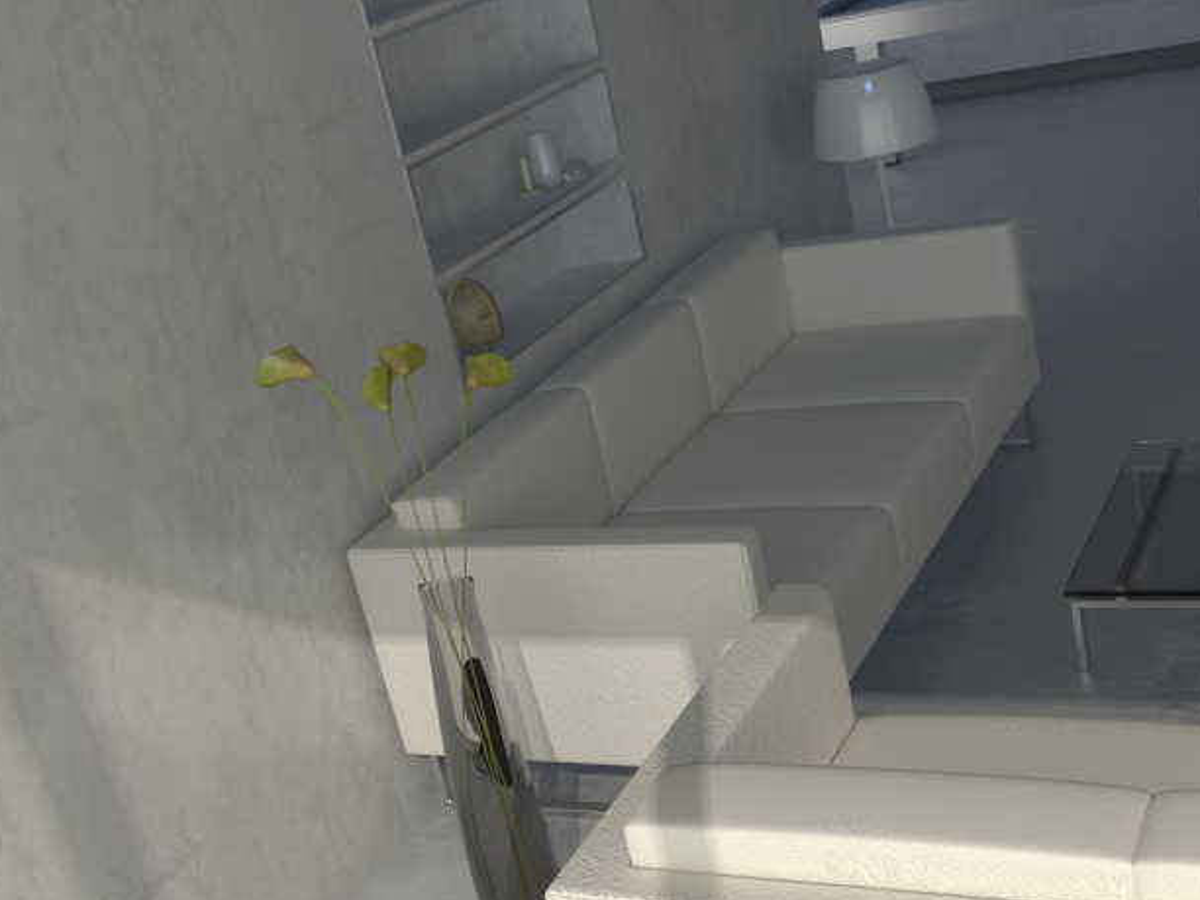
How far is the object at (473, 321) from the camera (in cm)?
384.9
